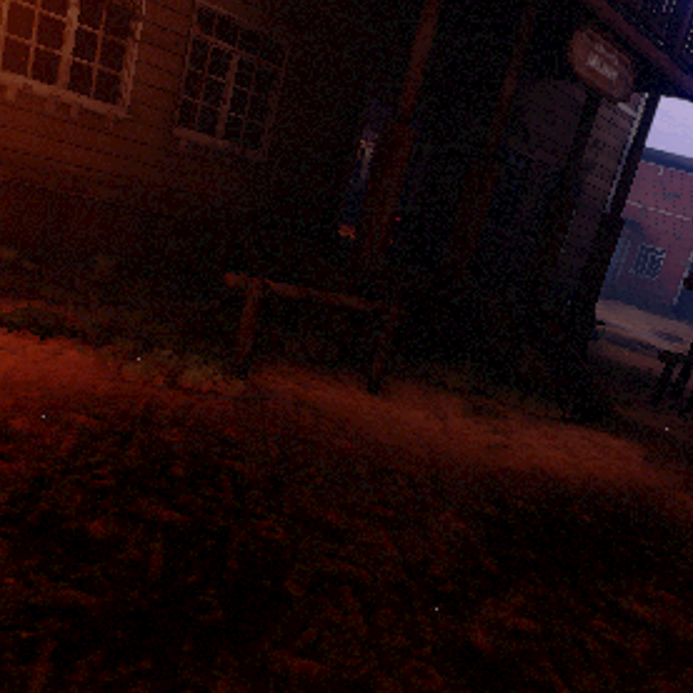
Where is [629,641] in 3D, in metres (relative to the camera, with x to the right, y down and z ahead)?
(1.59, 1.66, 4.14)

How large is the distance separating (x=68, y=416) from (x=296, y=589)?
236 centimetres

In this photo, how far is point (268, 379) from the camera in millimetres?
7760

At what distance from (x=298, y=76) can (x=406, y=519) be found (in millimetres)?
7929

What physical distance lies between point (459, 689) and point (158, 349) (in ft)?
14.9

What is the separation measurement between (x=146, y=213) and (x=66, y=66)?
184 cm

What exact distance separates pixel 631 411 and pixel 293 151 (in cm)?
597

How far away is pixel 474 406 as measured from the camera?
8904 millimetres

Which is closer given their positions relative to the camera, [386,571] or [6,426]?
[386,571]

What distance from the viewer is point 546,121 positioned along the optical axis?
50.6 feet

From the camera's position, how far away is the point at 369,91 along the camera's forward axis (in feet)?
40.1

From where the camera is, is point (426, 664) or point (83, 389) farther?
point (83, 389)

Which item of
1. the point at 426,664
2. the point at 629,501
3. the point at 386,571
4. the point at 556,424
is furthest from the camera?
the point at 556,424

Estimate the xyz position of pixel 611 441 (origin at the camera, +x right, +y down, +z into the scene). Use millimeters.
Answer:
(3135, 1128, 8994)

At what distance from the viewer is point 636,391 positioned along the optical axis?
43.9 ft

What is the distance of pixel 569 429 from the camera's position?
9.09 m

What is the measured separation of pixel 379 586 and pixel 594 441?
5.38 meters

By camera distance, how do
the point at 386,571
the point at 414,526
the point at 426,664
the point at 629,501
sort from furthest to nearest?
the point at 629,501 > the point at 414,526 > the point at 386,571 > the point at 426,664

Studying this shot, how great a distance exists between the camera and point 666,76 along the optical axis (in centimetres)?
1156

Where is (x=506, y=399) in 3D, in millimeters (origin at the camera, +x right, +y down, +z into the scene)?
(1984, 669, 9580)

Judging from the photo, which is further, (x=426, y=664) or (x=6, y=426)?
(x=6, y=426)

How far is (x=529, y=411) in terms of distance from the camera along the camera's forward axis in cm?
939

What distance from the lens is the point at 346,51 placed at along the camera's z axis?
11906 millimetres
